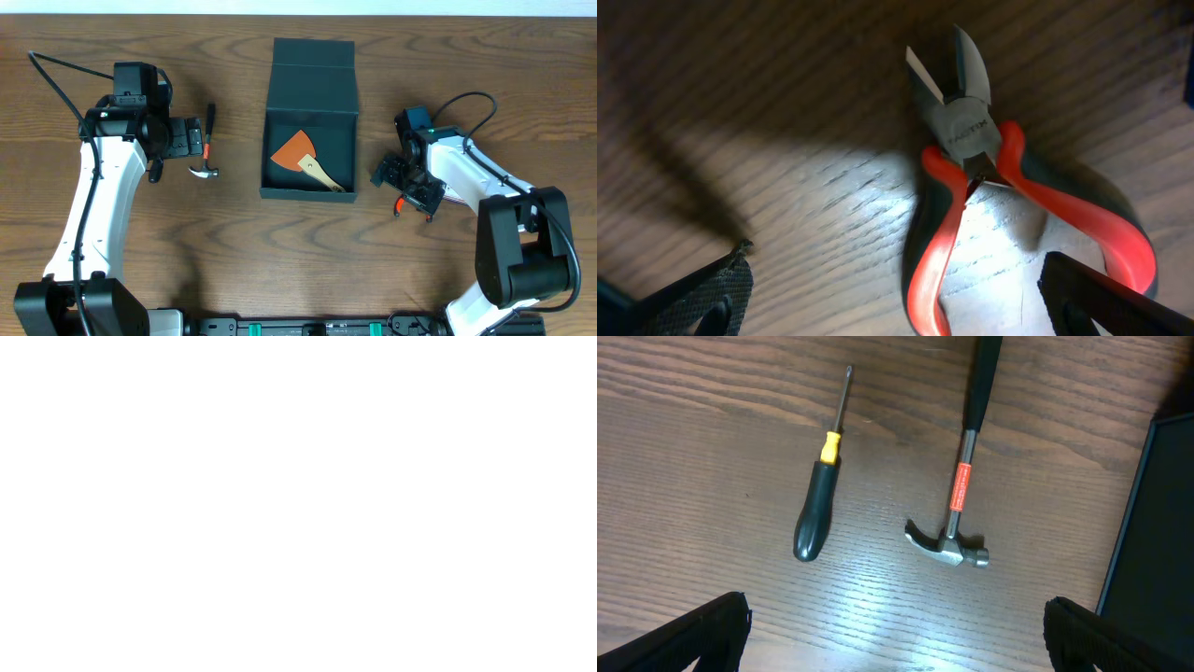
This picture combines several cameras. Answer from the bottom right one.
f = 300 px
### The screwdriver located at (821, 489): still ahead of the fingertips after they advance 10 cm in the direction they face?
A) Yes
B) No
A

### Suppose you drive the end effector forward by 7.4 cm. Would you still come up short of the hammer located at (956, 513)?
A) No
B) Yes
B

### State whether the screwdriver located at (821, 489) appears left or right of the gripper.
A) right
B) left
B

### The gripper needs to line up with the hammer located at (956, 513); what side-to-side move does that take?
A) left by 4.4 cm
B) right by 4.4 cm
B

